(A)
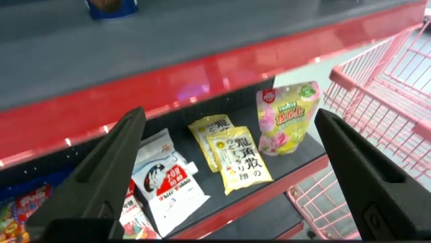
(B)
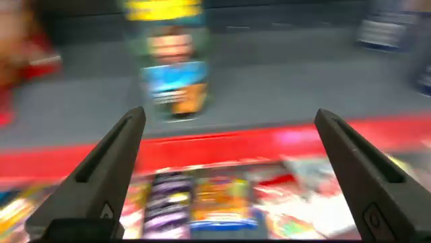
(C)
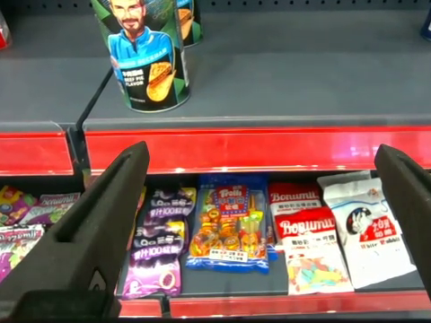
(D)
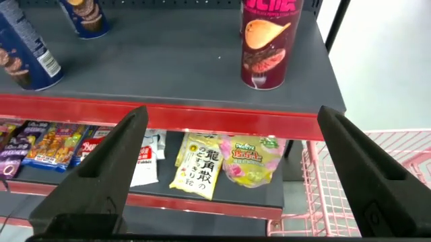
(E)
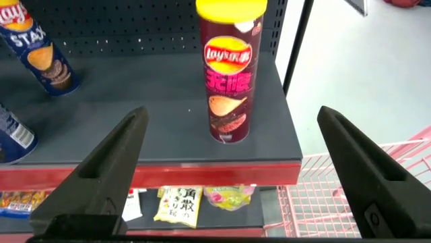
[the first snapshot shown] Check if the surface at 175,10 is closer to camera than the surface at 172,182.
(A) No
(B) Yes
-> (B)
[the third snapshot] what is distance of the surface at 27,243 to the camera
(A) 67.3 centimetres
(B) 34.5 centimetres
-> (A)
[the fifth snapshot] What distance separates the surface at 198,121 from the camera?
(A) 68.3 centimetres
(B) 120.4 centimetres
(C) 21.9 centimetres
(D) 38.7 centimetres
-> (D)
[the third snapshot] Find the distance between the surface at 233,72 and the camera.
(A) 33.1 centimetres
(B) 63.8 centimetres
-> (A)
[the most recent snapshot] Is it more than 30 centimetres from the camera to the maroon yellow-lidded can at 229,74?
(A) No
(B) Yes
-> (A)
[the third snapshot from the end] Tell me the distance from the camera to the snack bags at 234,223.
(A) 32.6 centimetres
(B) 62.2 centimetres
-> (B)
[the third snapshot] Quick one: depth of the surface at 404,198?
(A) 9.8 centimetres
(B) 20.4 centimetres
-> (A)
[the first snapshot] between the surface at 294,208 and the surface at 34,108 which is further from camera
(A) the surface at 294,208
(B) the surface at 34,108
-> (A)
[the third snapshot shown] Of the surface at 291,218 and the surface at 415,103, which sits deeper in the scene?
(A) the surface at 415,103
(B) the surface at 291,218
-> (B)
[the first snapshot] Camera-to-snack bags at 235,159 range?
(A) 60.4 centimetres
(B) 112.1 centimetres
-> (A)
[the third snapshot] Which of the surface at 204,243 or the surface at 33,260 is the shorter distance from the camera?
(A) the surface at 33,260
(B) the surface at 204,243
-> (A)
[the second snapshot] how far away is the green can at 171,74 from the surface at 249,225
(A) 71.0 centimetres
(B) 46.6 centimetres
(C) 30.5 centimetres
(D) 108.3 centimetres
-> (B)
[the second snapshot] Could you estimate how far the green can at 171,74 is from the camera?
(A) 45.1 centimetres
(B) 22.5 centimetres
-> (B)
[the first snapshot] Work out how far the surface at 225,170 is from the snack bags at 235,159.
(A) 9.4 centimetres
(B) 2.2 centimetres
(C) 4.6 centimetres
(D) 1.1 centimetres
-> (C)
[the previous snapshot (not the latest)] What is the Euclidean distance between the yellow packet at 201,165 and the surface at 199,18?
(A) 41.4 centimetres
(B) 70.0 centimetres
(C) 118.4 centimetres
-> (A)
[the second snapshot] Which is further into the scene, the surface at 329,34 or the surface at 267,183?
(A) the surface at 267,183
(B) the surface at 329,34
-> (A)
